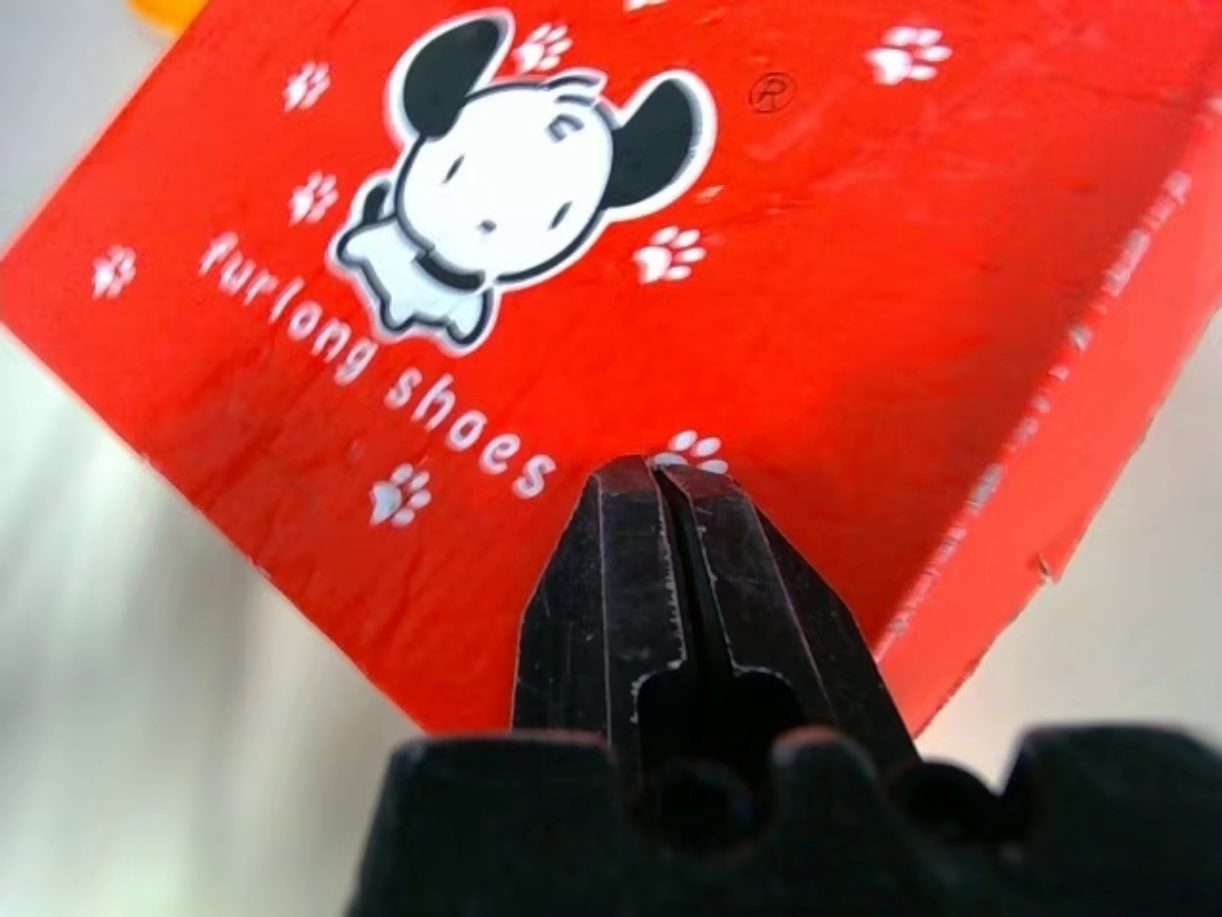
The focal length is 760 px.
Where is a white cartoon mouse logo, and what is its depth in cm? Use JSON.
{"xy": [516, 170], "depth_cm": 13.8}
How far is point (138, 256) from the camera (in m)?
0.155
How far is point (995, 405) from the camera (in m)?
0.096
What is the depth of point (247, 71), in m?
0.163
